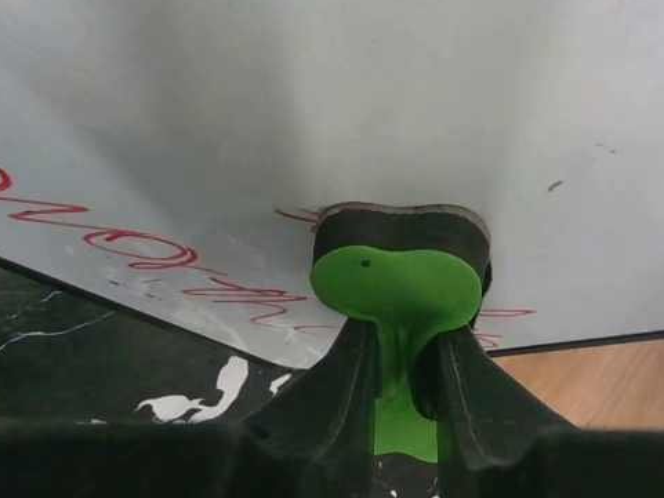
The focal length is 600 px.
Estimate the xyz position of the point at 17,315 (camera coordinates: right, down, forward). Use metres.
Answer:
(-0.106, 0.022, 0.219)

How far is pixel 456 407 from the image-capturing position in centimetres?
8.4

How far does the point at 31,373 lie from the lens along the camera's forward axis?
230 mm

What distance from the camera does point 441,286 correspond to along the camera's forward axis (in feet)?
0.39

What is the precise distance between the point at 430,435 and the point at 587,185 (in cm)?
6.4

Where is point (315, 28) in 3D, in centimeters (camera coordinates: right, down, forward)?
(-0.2, -3.4, 9.3)

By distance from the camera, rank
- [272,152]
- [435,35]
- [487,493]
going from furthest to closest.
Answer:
1. [272,152]
2. [435,35]
3. [487,493]

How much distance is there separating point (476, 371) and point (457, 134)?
4.2 cm

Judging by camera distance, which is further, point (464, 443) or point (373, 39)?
point (373, 39)

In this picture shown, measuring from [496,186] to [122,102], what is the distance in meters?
0.07

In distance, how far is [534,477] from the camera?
0.122ft

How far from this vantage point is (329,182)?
0.396 feet

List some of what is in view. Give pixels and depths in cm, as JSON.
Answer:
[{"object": "green eraser", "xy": [395, 283], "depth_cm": 12.0}]

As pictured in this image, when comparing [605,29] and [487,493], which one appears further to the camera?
[605,29]

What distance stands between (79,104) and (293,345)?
0.10m

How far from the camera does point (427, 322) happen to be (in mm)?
124

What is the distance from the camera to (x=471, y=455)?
59 millimetres

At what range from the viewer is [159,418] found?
0.864 ft
